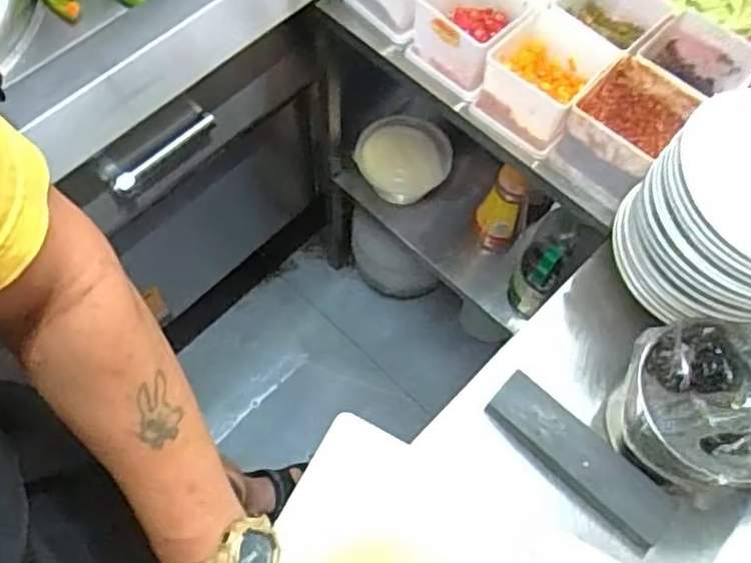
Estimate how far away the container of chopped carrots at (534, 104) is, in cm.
81.5
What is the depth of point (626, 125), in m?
0.74
